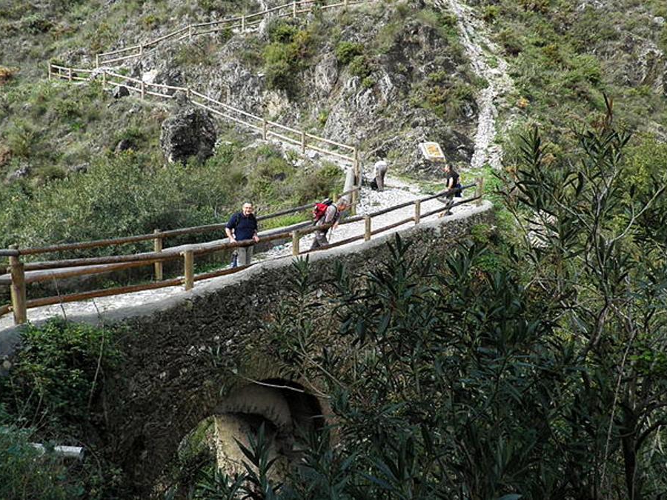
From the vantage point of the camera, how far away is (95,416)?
5218 mm

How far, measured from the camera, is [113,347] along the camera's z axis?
5571 mm

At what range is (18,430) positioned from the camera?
383 centimetres

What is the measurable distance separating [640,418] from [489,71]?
972 inches

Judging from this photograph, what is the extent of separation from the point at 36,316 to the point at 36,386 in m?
1.92

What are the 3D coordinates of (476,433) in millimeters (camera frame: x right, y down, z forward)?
(681, 880, 2493)

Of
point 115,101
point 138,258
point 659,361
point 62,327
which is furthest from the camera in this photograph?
point 115,101

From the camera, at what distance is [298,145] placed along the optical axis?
22.5 meters

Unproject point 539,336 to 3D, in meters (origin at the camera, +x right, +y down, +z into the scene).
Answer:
(1.20, 0.50, 3.05)

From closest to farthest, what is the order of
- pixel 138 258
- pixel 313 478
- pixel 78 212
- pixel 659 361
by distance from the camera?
pixel 313 478
pixel 659 361
pixel 138 258
pixel 78 212

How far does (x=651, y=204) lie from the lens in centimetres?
366

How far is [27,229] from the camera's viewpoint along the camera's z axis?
11.4 metres

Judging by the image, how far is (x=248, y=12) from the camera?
33.2 m

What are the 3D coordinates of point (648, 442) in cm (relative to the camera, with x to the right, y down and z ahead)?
(238, 146, 400)

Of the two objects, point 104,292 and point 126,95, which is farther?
point 126,95

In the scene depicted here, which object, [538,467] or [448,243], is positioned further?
[448,243]

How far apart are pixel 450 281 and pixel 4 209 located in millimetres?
12831

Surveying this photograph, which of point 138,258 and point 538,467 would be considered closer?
point 538,467

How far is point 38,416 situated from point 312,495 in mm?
3239

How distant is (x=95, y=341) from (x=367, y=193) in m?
13.5

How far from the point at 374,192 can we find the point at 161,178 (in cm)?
748

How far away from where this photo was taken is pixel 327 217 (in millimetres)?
10348

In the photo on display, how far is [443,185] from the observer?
63.0ft
